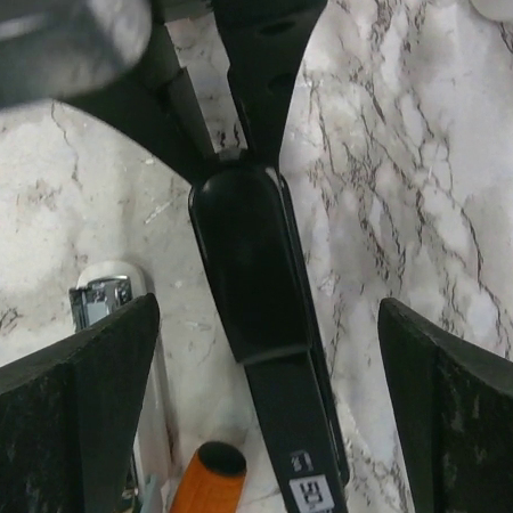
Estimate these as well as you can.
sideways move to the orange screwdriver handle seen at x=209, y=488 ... left by 1.0 inches
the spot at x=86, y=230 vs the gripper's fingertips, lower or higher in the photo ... higher
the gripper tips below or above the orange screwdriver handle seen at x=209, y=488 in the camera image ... above
